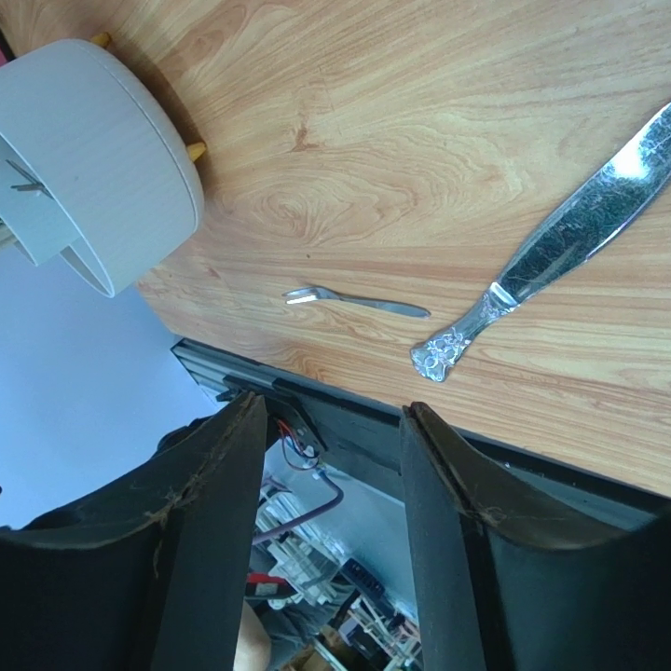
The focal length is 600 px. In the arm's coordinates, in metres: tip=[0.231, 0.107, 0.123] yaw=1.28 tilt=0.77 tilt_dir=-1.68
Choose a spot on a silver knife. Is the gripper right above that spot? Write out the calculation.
Silver knife: pixel (611, 198)
Spot straight below the gripper: (576, 168)
Offset right in the picture ≈ 0.016 m
Offset up in the picture ≈ 0.000 m
Picture right, in the arm's axes = (cos(yaw), sin(yaw)) = (cos(1.28), sin(1.28)) = (0.287, 0.958)
Picture up, in the arm's axes = (-sin(yaw), cos(yaw)) = (-0.958, 0.287)
Move = offset right × picture right + offset up × picture up = 0.016 × (0.287, 0.958) + 0.000 × (-0.958, 0.287) = (0.005, 0.015) m
New position = tip + move = (0.231, 0.107) + (0.005, 0.015) = (0.236, 0.122) m
Length of the move = √(0.005² + 0.015²) = 0.016 m
Lined up (within 0.02 m)? 0.016 < 0.02, so yes
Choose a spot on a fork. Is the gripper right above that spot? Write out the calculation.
Fork: pixel (305, 294)
Spot straight below the gripper: (576, 168)
Offset right in the picture ≈ -0.136 m
Offset up in the picture ≈ -0.195 m
Picture right, in the arm's axes = (cos(yaw), sin(yaw)) = (cos(1.28), sin(1.28)) = (0.287, 0.958)
Picture up, in the arm's axes = (-sin(yaw), cos(yaw)) = (-0.958, 0.287)
Move = offset right × picture right + offset up × picture up = -0.136 × (0.287, 0.958) + (-0.195) × (-0.958, 0.287) = (0.148, -0.186) m
New position = tip + move = (0.231, 0.107) + (0.148, -0.186) = (0.379, -0.079) m
Length of the move = √(0.148² + (-0.186)²) = 0.238 m
Lined up (within 0.02 m)? 0.238 ≥ 0.02, so no
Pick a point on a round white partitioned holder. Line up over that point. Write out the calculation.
Round white partitioned holder: pixel (81, 133)
Spot straight below the gripper: (576, 168)
Offset right in the picture ≈ -0.236 m
Offset up in the picture ≈ -0.078 m, ignoring height (the point only appears above the landing spot because of the viewpoint)
Picture right, in the arm's axes = (cos(yaw), sin(yaw)) = (cos(1.28), sin(1.28)) = (0.287, 0.958)
Picture up, in the arm's axes = (-sin(yaw), cos(yaw)) = (-0.958, 0.287)
Move = offset right × picture right + offset up × picture up = -0.236 × (0.287, 0.958) + (-0.078) × (-0.958, 0.287) = (0.007, -0.248) m
New position = tip + move = (0.231, 0.107) + (0.007, -0.248) = (0.238, -0.141) m
Length of the move = √(0.007² + (-0.248)²) = 0.248 m
Lined up before moving (within 0.02 m)? 0.248 ≥ 0.02, so no
